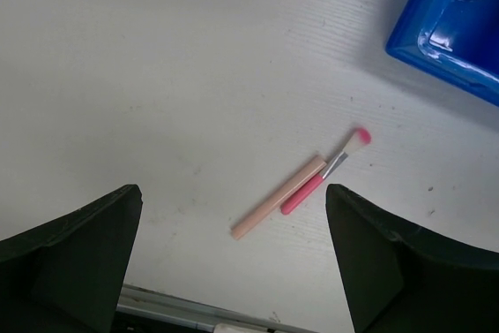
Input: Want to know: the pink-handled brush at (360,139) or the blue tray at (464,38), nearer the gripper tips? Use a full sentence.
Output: Of the pink-handled brush at (360,139) and the blue tray at (464,38), the one with less distance to the fingertips is the pink-handled brush.
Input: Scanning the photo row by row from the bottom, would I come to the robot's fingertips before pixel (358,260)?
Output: No.
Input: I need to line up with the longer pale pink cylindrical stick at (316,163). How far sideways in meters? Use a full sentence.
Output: The left/right gap between the gripper fingers and the longer pale pink cylindrical stick at (316,163) measures 0.083 m to the right.
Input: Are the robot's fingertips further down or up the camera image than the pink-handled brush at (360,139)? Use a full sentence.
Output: In the camera image, the robot's fingertips appear further down.
